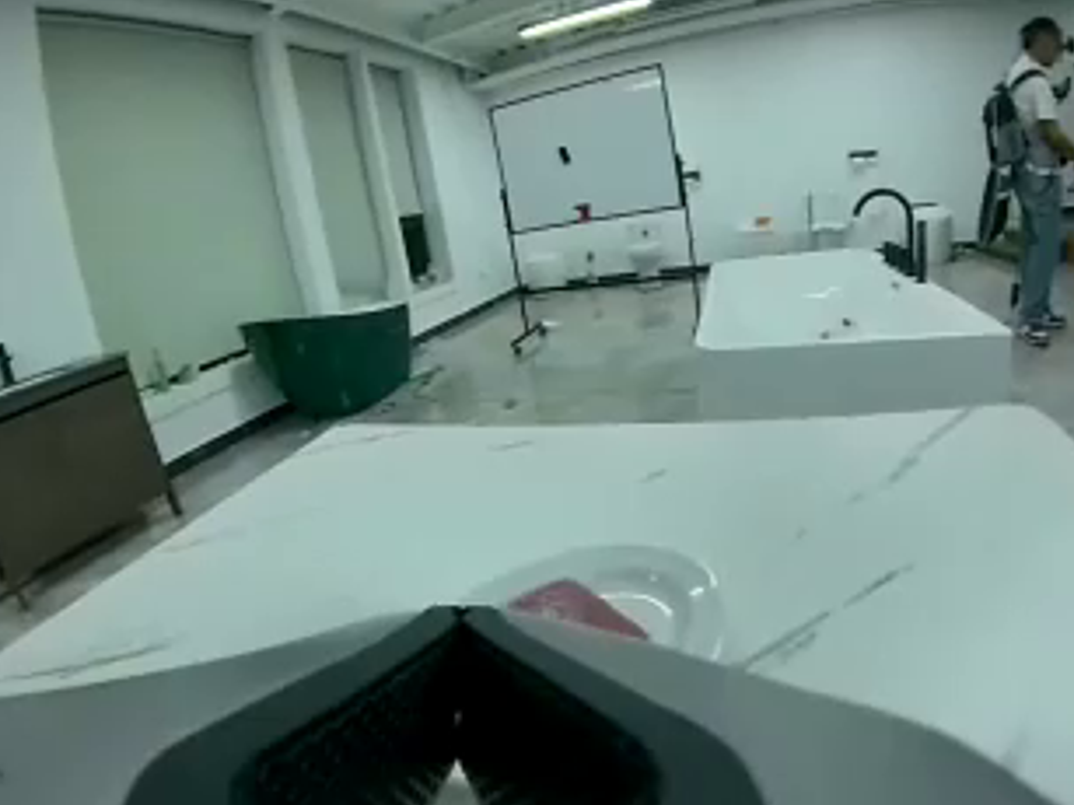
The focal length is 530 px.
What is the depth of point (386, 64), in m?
4.441
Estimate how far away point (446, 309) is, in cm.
512.0
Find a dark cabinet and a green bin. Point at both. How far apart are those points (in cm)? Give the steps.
Dark cabinet: pixel (57, 456), depth ≈ 177.2 cm
Green bin: pixel (327, 351), depth ≈ 314.5 cm
Gap in the image plane ≈ 87.8 cm
Depth gap = 314.5 - 177.2 = 137.3 cm
Straight-line distance = √(gap in the image plane² + depth gap²) = √(87.8² + 137.3²) = 163.0 cm
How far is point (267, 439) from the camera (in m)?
3.196
